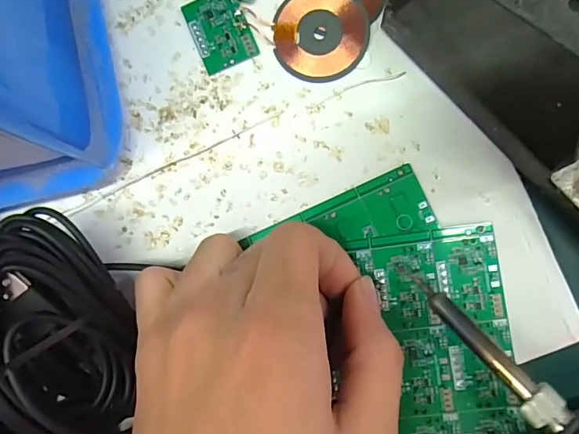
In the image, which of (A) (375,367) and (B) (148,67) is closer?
(A) (375,367)

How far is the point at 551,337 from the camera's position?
174mm

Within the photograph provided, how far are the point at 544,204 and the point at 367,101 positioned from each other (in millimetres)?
85

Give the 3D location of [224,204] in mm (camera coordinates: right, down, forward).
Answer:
(-28, -6, 195)

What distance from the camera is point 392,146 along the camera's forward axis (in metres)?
0.19

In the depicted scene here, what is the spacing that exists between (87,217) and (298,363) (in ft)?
0.42

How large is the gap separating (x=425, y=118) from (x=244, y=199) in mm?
85

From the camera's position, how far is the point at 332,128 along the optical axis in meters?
0.19

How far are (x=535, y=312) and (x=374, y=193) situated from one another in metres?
0.08

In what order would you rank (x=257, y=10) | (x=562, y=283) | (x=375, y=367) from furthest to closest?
(x=257, y=10) → (x=562, y=283) → (x=375, y=367)

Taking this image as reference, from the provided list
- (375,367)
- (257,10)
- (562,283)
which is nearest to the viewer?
(375,367)

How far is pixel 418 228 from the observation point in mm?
183

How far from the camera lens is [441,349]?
17.8 cm

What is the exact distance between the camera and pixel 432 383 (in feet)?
0.58

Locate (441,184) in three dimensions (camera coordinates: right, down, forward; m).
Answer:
(0.064, -0.014, 0.186)

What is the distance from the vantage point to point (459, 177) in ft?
0.61

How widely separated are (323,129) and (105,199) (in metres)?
0.10

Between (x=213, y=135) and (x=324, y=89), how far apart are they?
53 mm

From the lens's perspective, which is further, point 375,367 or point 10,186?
point 10,186

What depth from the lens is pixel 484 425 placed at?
0.17m

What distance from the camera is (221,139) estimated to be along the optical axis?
0.20 m

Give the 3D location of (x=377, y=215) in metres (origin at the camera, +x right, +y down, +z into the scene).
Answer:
(0.037, -0.001, 0.186)
